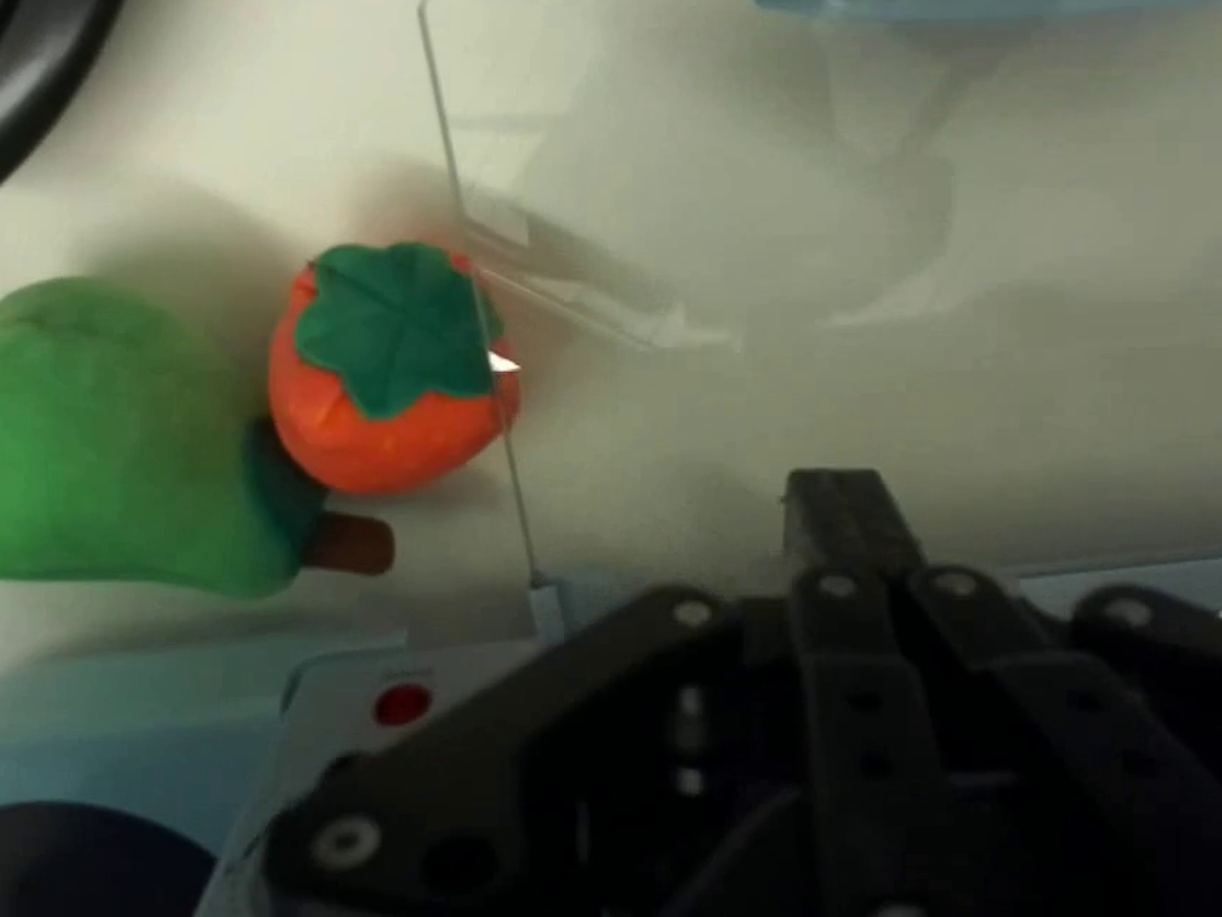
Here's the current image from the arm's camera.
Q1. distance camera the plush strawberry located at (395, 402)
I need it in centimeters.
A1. Depth: 20.0 cm.

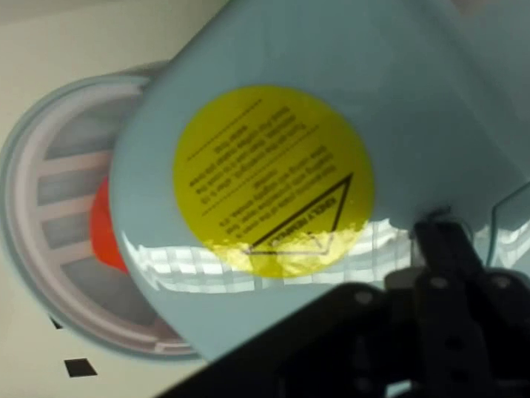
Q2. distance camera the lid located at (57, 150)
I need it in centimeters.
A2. Depth: 20.3 cm.

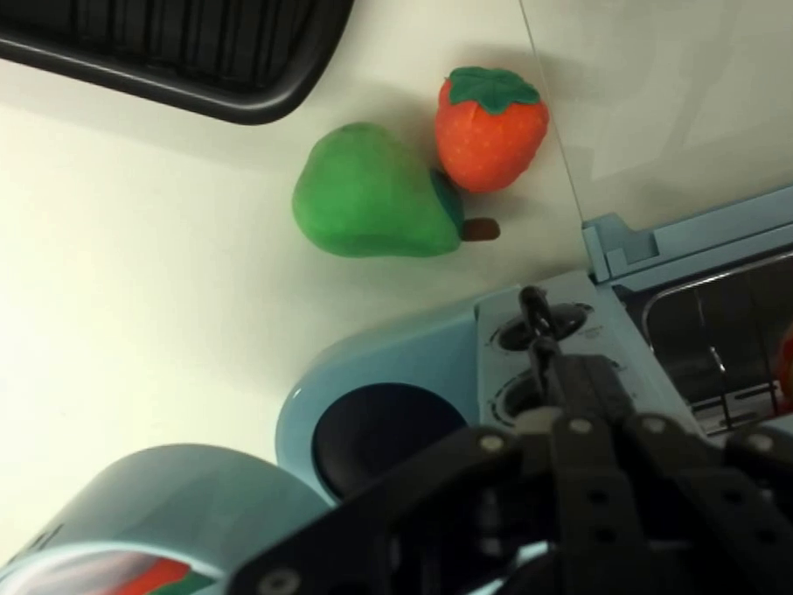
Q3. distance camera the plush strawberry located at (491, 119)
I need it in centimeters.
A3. Depth: 27.4 cm.

